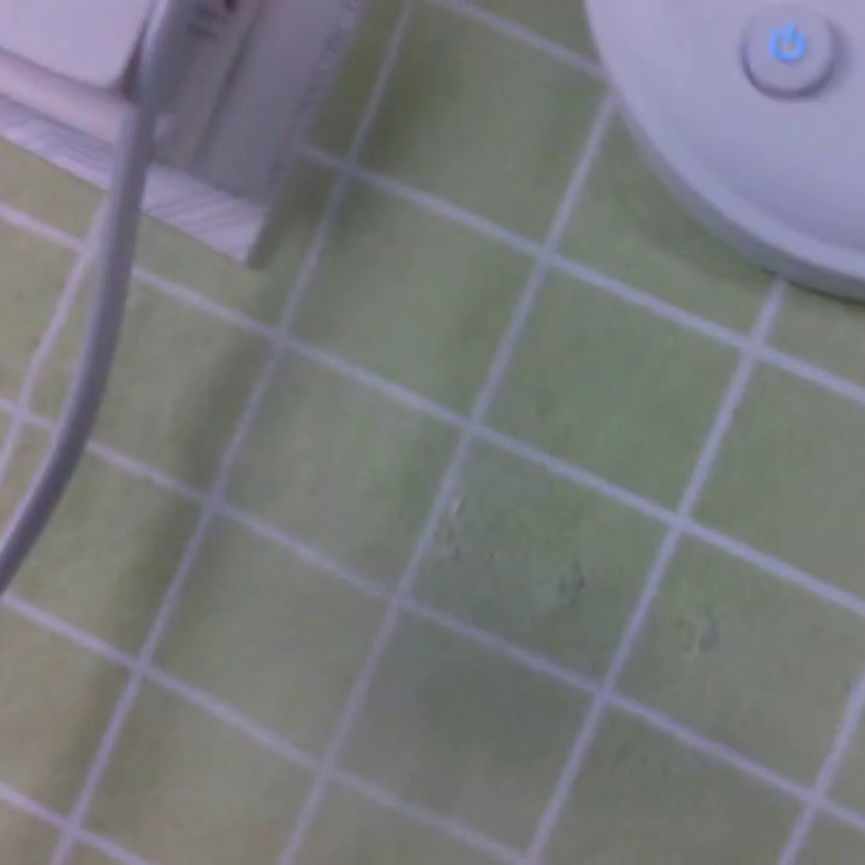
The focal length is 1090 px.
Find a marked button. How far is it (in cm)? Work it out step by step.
Position in the image: (794, 46)
Edges: (743, 52), (837, 52)
Apparent size = 837 - 743 = 94 px
Real size ≈ 1.7 cm
Depth = focal length × real size / apparent size = 1090 × 1.7 / 94 = 19.7 cm
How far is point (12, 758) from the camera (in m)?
0.244
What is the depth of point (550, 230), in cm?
23.3
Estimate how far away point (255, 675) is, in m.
0.239
